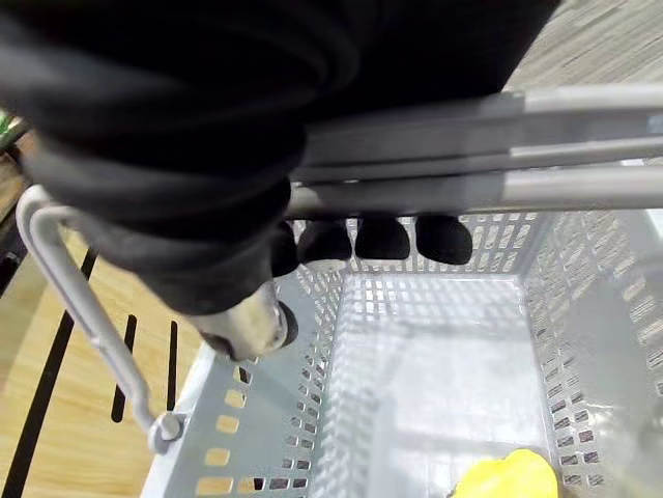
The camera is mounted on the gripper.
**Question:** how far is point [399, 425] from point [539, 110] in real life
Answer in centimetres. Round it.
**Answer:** 31 centimetres.

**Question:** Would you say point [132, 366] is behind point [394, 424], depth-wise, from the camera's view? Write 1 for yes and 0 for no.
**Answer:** 0

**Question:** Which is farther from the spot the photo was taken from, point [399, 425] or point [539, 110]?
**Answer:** Point [399, 425].

